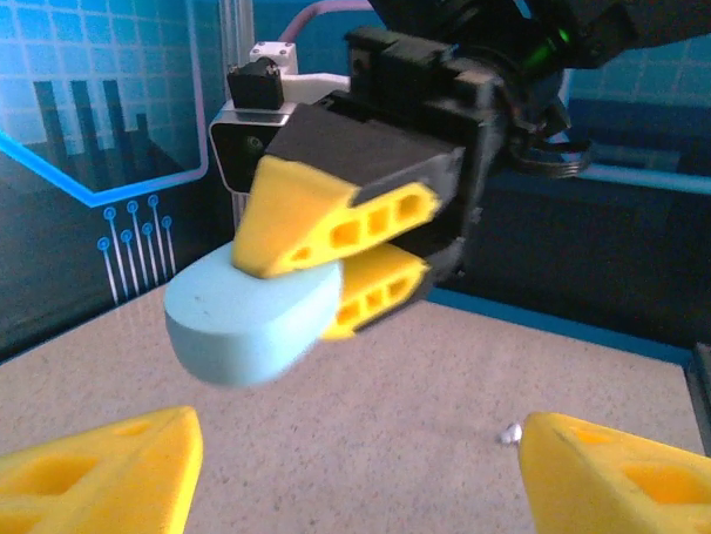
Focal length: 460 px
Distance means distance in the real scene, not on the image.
Pixel x=529, y=208 and pixel x=465, y=75: distance? approx 0.525 meters
is pixel x=4, y=274 more distant from the lens than pixel x=465, y=75
Answer yes or no. yes
How far does the camera sit from pixel x=529, y=208? Roughly 0.636 meters from the viewpoint.
